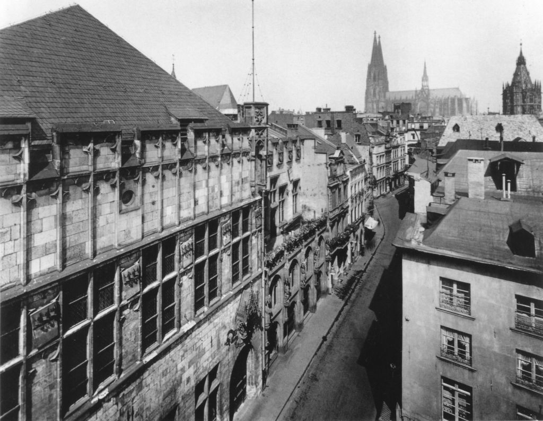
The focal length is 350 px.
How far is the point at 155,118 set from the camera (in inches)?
657

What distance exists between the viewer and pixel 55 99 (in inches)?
506

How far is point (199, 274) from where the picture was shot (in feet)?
52.4

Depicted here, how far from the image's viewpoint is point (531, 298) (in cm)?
1564

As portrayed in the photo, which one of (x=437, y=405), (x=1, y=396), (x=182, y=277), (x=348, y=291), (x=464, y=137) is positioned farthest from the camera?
(x=464, y=137)

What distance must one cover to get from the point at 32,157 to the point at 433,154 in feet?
187

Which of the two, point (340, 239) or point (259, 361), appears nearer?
point (259, 361)

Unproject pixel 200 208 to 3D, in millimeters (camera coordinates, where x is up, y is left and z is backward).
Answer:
(103, 3069, -15367)

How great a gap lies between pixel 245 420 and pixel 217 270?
923cm

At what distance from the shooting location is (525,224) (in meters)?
16.5

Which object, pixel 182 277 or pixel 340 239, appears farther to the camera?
pixel 340 239

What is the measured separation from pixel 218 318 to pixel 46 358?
8398mm

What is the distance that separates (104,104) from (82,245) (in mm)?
7163

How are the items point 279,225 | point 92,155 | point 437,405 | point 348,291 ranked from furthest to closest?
point 348,291, point 279,225, point 437,405, point 92,155

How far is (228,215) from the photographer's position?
17359mm

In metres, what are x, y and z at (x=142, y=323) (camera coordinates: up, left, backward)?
(-4.08, 4.67, -12.83)

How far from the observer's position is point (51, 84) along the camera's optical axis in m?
13.2

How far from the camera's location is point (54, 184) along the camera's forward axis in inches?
368

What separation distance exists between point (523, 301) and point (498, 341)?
211cm

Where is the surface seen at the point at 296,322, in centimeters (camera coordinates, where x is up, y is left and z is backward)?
(-909, -204, -2873)

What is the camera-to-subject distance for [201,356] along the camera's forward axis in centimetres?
1596

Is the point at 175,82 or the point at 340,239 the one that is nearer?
the point at 175,82

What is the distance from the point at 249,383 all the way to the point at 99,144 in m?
16.9
